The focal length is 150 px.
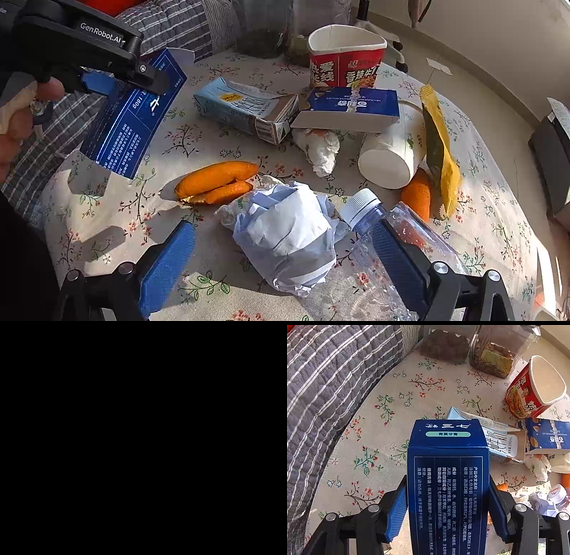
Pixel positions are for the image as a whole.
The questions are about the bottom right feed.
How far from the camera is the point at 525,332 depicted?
16.7cm

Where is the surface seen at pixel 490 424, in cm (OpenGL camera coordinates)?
(8.5, 2.2, -20.1)

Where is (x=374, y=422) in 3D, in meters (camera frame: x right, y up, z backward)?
(-0.078, 0.025, -0.214)

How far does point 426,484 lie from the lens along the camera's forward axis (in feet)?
0.305

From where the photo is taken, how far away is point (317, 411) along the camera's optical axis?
0.481ft

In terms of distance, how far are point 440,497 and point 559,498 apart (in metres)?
0.217

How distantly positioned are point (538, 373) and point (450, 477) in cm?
26.7

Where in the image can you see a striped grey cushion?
[320,375]

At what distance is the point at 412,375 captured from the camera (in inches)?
9.77

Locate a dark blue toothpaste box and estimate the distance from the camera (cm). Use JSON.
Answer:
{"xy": [447, 495], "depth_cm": 9.0}

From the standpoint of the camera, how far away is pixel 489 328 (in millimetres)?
196

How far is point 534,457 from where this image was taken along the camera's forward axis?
192mm

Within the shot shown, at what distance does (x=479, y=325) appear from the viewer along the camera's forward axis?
0.650ft

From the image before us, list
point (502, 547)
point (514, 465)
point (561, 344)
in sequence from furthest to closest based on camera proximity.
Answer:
point (561, 344)
point (514, 465)
point (502, 547)

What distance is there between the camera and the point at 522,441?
7.20 inches

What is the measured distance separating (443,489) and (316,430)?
172 mm

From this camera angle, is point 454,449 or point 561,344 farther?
point 561,344

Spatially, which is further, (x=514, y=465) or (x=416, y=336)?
(x=416, y=336)

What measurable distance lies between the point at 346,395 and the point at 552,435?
0.300 meters
